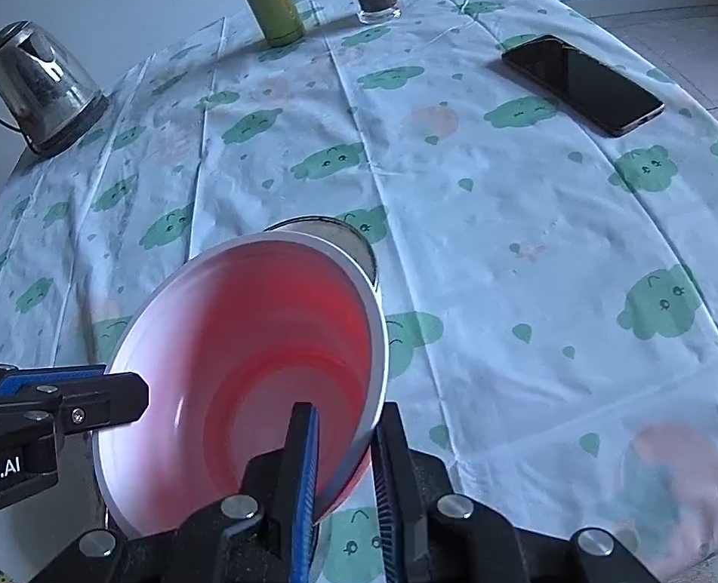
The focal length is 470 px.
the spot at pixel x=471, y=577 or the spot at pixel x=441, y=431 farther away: The spot at pixel x=441, y=431
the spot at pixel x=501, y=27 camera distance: 0.456 m
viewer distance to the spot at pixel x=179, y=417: 0.170 m
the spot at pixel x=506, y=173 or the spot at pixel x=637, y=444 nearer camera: The spot at pixel x=637, y=444
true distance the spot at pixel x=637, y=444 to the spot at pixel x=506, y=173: 0.215 m
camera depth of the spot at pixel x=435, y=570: 0.066 m
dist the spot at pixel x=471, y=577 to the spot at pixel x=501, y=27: 0.547 m
